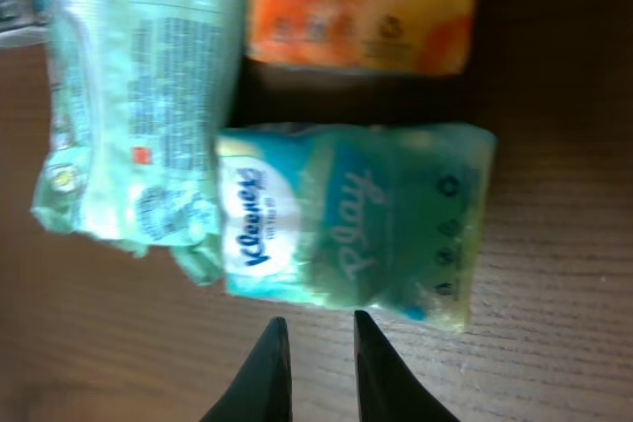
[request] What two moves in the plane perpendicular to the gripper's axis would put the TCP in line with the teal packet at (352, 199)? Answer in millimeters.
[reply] 11 mm right, 33 mm up
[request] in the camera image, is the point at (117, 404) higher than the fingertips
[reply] no
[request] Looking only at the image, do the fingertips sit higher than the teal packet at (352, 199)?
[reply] no
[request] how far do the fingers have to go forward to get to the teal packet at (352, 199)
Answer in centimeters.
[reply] ~1.8 cm
